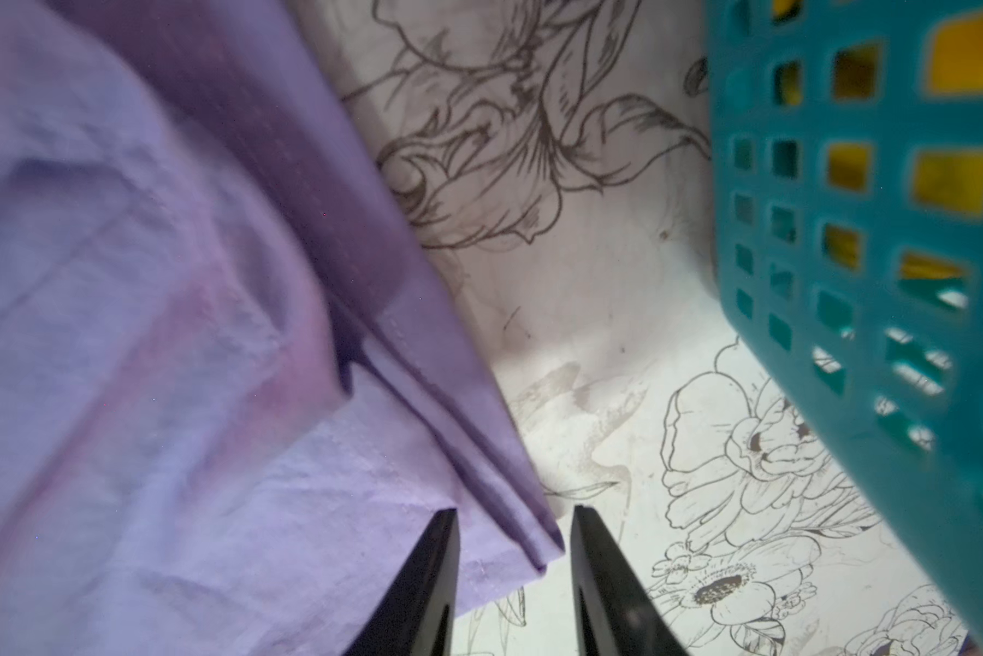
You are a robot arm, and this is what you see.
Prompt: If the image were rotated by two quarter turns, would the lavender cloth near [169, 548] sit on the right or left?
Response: right

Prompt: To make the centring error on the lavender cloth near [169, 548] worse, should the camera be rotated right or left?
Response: right

